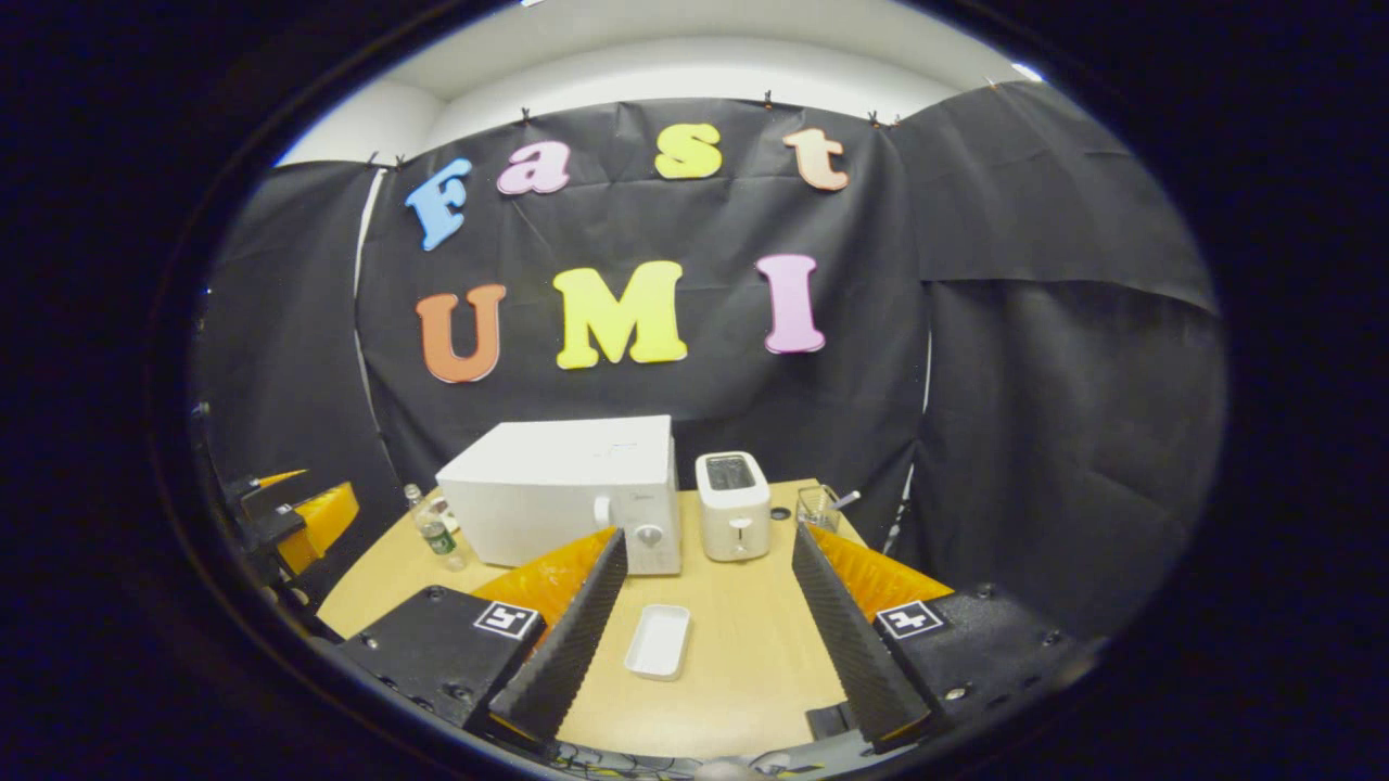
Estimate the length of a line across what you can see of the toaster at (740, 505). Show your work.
Real size ≈ 11.4 cm
Endpoints: (701, 510), (769, 502)
Size in pixels = sqrt((769 - 701)^2 + (510 - 502)^2) = 68 px
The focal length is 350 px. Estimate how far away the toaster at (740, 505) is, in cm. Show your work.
Depth = focal length * real size / size in pixels = 350 * 11.4 / 68 = 58.7 cm
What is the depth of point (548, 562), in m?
0.104
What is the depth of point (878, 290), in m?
0.883
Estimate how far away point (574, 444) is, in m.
0.601
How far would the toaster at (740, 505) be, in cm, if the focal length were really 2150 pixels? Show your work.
Depth = focal length * real size / size in pixels = 2150 * 11.4 / 68 = 360.4 cm
